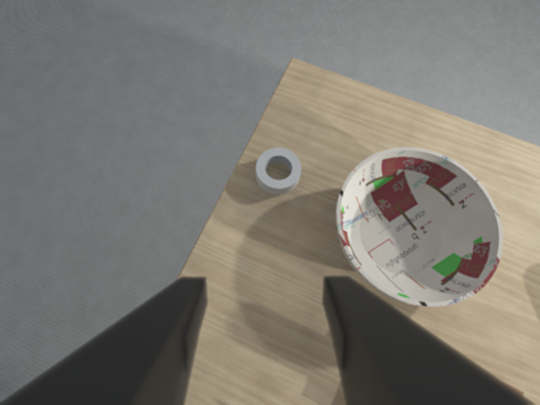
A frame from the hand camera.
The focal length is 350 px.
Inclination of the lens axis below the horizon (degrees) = 69 degrees
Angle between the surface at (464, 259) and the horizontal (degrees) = 49 degrees
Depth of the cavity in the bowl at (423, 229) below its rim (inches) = 2 in
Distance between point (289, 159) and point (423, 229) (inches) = 7 in
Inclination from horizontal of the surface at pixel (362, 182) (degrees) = 54 degrees
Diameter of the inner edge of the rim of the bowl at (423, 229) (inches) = 6 in
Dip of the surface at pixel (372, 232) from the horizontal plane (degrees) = 0 degrees
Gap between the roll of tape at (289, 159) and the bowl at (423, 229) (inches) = 2 in
